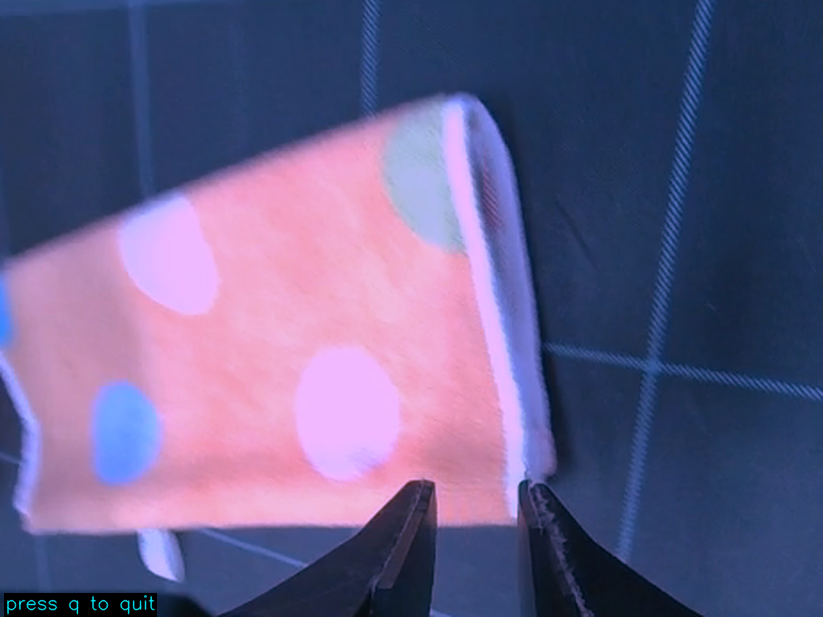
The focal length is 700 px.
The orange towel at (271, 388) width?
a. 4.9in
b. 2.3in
a.
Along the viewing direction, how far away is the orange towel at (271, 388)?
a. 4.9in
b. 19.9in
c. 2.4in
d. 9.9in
d.
